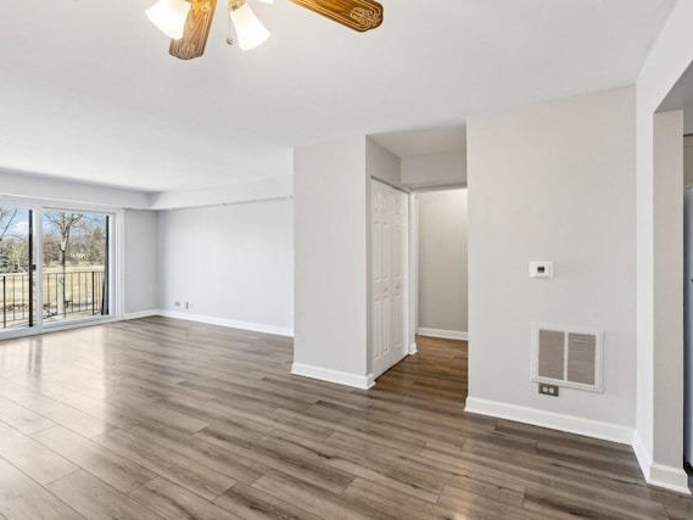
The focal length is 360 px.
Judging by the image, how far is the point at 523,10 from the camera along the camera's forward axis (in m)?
1.72

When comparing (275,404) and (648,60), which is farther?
(275,404)

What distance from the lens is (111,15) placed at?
167 cm

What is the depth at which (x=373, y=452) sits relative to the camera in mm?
2427

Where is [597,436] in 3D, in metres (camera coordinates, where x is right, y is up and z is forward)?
(1.76, -1.24, 2.61)

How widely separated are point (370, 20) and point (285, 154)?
2.94 m

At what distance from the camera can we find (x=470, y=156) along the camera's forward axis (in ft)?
9.86

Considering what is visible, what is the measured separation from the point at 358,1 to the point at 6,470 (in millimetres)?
3170

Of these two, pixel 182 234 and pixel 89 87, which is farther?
pixel 182 234

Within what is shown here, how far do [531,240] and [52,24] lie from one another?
3.19 metres

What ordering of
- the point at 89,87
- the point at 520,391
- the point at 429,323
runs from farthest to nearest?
the point at 429,323, the point at 520,391, the point at 89,87

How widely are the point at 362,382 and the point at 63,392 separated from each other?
2.83 metres

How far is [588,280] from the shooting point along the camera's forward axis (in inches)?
104

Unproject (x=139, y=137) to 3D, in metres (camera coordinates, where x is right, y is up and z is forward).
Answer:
(-2.06, 1.22, 3.54)

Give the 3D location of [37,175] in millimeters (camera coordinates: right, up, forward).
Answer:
(-4588, 1244, 5234)

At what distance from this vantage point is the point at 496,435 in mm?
2650

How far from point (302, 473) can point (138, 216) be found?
6615 mm

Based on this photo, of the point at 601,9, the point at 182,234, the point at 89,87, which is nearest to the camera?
the point at 601,9

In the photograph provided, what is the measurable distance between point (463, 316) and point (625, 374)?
292 centimetres

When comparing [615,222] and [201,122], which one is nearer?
[615,222]

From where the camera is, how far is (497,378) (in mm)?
2938

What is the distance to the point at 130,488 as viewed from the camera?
2.00 meters

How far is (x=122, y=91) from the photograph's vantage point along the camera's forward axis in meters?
2.52
